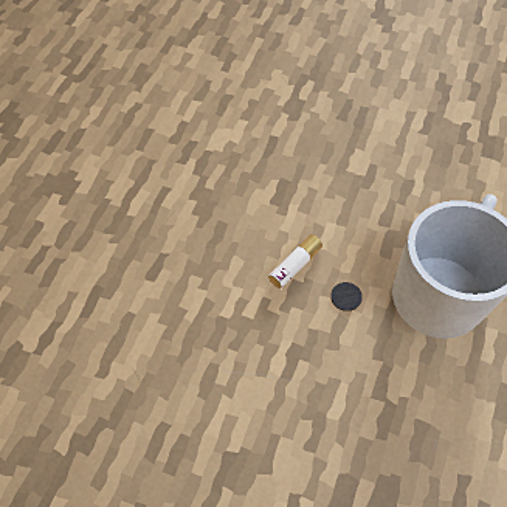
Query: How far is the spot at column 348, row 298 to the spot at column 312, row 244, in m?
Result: 0.05 meters
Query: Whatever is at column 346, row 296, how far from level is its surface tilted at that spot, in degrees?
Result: 0 degrees
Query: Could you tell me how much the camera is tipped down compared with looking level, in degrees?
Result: 59 degrees
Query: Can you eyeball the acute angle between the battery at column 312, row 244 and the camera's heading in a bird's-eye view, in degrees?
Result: 45 degrees
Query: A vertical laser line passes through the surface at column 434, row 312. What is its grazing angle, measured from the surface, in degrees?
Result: 3 degrees
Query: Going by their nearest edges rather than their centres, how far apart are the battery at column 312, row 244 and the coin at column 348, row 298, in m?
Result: 0.03 meters
